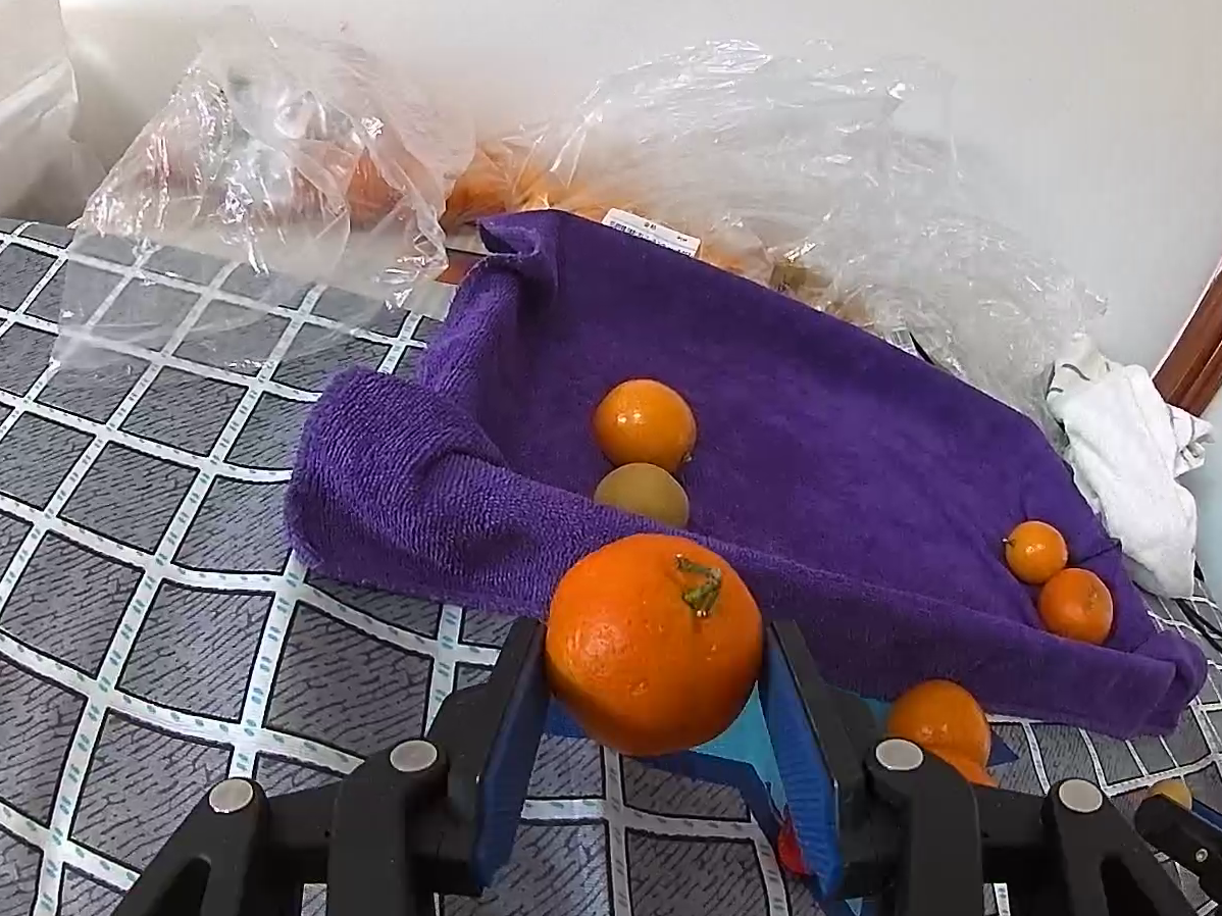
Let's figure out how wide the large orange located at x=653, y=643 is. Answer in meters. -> Around 0.037 m, I'd say.
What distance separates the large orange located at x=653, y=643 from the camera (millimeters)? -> It's 96 mm away.
